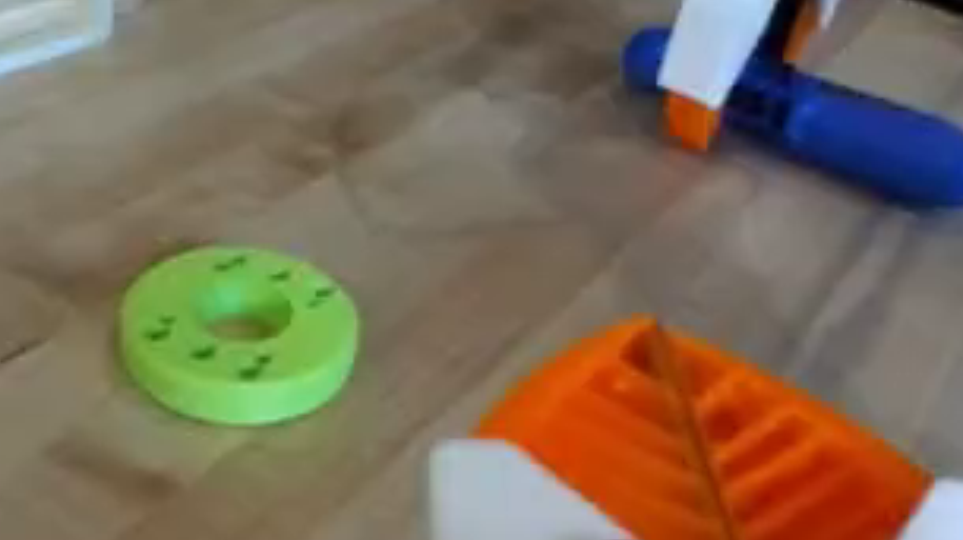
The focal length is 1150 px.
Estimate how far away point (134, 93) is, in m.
0.613
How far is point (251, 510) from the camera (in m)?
0.384
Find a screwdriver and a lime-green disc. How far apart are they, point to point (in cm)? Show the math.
Screwdriver: pixel (879, 143), depth ≈ 60.0 cm
Lime-green disc: pixel (235, 314), depth ≈ 45.4 cm
Difference across the image ≈ 33.1 cm
Depth difference = 60.0 − 45.4 = 14.6 cm
Total distance = √(difference across the image² + depth difference²) = √(33.1² + 14.6²) = 36.2 cm
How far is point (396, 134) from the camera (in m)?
0.610
